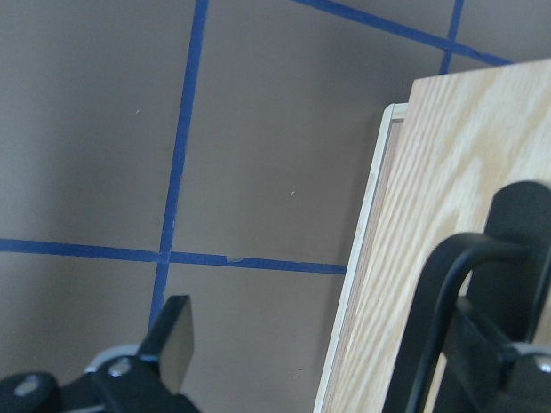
Tell me the distance from the viewpoint to the spot at pixel [69, 379].
(a) 73.2 centimeters
(b) 35.9 centimeters
Answer:
(b) 35.9 centimeters
For this image, is the camera closer to the spot at pixel [289, 322] or not, when compared with the spot at pixel [279, 44]?
(a) Yes
(b) No
Answer:
(b) No
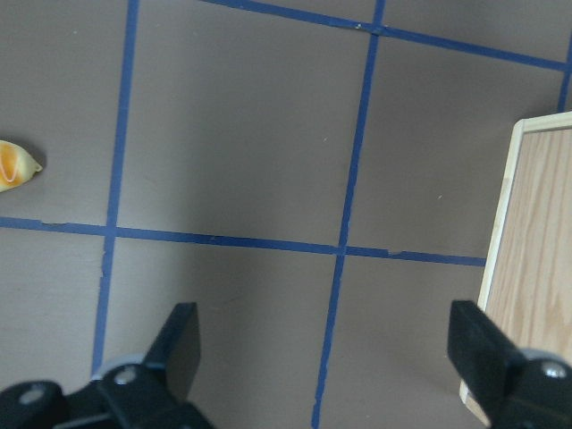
Tell me the distance from the viewpoint to the spot at pixel [387, 85].
(a) 44.9 centimeters
(b) 214.4 centimeters
(c) 98.2 centimeters
(d) 20.6 centimeters
Answer:
(a) 44.9 centimeters
